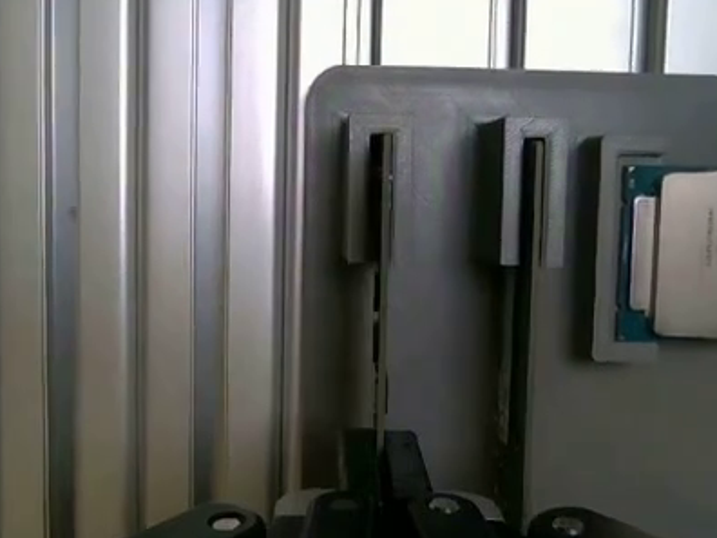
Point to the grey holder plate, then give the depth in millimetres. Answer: [685, 493], 204 mm
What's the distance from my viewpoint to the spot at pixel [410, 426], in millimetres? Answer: Approx. 194 mm.
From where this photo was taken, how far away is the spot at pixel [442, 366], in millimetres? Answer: Approx. 194 mm.
